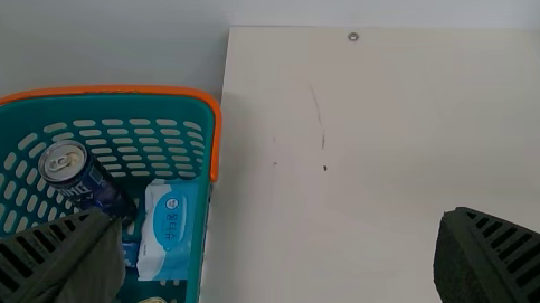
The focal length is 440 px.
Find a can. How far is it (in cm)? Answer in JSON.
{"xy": [68, 167], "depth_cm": 48.6}
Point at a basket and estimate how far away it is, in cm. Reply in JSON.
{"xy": [148, 133], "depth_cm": 55.4}
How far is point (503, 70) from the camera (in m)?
0.570
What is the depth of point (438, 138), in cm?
52.3
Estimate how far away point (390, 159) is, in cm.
50.9
